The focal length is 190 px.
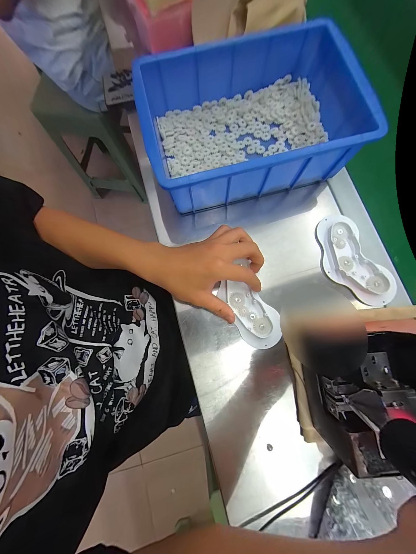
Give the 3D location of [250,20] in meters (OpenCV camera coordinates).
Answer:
(0.069, -0.411, 0.299)

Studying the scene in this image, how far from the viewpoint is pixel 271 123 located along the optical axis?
1.059 ft

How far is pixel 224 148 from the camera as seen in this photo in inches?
12.63

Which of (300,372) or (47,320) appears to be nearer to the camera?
(47,320)

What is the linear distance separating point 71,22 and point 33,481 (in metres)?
0.980

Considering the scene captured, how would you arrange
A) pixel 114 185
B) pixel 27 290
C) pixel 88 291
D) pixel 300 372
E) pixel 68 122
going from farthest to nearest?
pixel 114 185
pixel 68 122
pixel 88 291
pixel 300 372
pixel 27 290

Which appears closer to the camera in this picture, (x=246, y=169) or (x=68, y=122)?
(x=246, y=169)

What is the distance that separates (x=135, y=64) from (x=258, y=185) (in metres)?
0.243

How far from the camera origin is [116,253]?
0.254 meters

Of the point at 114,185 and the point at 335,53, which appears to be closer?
the point at 335,53

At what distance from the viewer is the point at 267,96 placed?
0.323 metres

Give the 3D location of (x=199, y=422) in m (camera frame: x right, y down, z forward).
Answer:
(-0.044, 0.766, 0.981)

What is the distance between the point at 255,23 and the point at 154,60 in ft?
0.634

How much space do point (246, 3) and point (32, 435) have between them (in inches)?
24.96

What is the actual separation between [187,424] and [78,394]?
100.2 centimetres

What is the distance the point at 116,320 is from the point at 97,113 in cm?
85.0

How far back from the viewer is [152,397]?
1.077ft

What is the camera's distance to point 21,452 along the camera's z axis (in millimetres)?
155

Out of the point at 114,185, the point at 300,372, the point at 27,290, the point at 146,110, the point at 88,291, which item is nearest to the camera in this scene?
the point at 27,290

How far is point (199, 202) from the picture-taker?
28.4 cm

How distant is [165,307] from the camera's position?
0.354 metres

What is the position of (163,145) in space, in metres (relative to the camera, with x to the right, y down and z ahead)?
(-0.076, -0.224, 0.318)

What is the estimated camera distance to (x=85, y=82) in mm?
635
